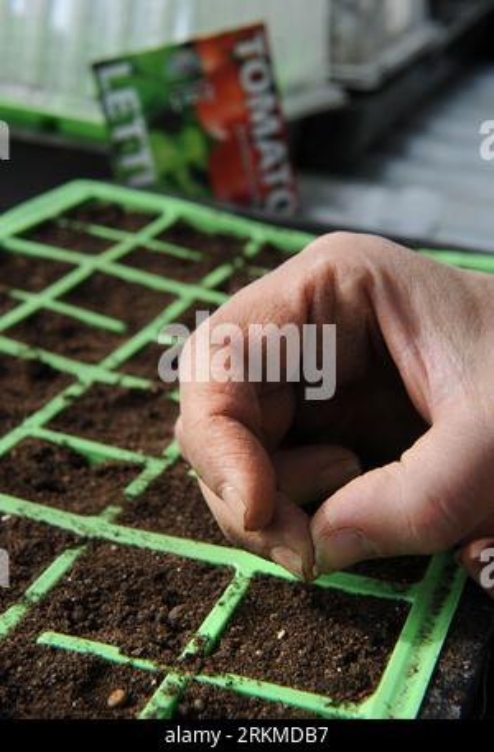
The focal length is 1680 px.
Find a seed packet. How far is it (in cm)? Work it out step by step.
Location: (201, 120)
Edges: (94, 66), (293, 175)
Size in the image = sqrt((293 - 94)^2 + (175 - 66)^2) = 227 px
Physical size ≈ 9.5 cm
Distance = focal length * physical size / size in the image = 1680 * 9.5 / 227 = 70.3 cm
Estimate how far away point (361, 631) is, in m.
0.410
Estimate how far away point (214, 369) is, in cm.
42.4
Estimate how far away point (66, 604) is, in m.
0.416
